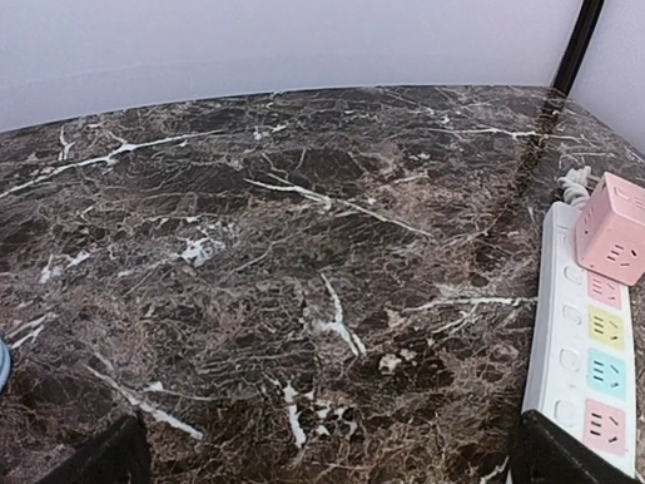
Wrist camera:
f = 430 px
If paper is unrolled rightward across the image from beyond both, which of the pink cube plug or the marble vanishes under it second?
Answer:
The pink cube plug
A lid slides in horizontally and hides the pink cube plug only after hiding the marble. From which side of the image does it enter: left or right?
Answer:
Left
